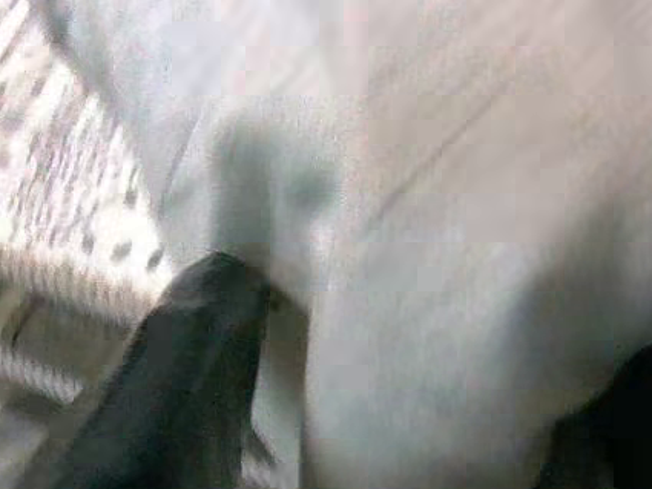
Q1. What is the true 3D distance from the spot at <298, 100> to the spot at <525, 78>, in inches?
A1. 1.1 in

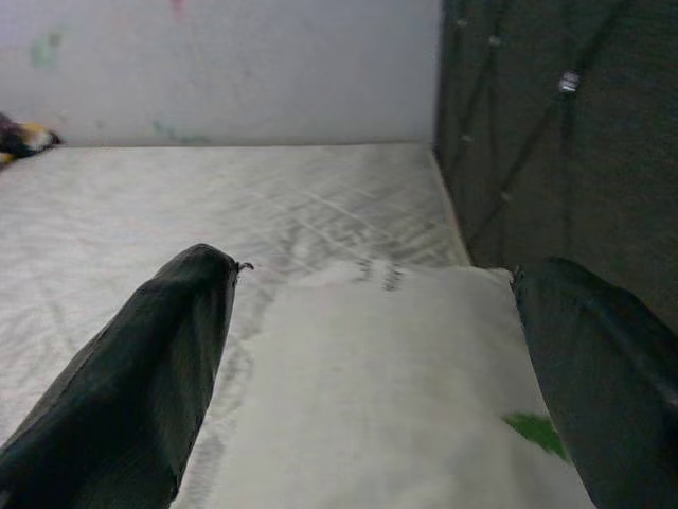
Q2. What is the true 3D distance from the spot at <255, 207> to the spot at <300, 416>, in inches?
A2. 26.8 in

